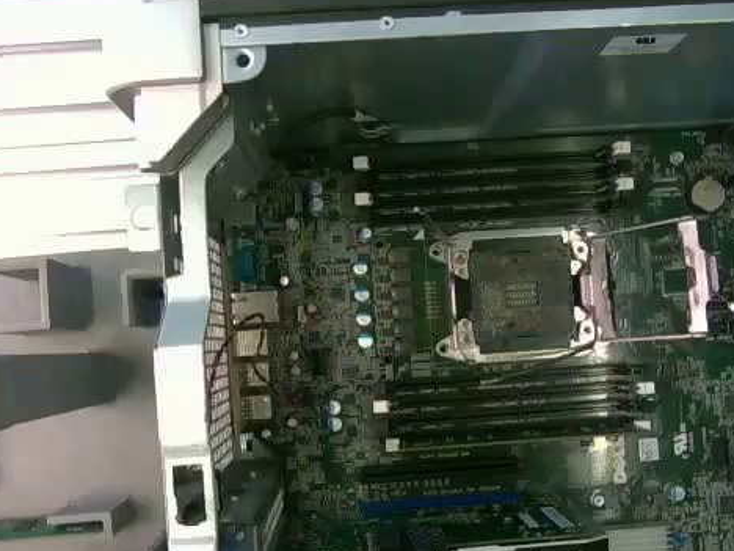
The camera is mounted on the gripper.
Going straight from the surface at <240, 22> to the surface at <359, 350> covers 19.5 cm.
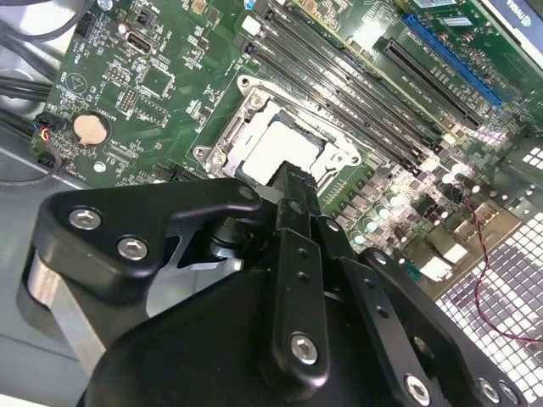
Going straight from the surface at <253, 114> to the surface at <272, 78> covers 2.5 cm.
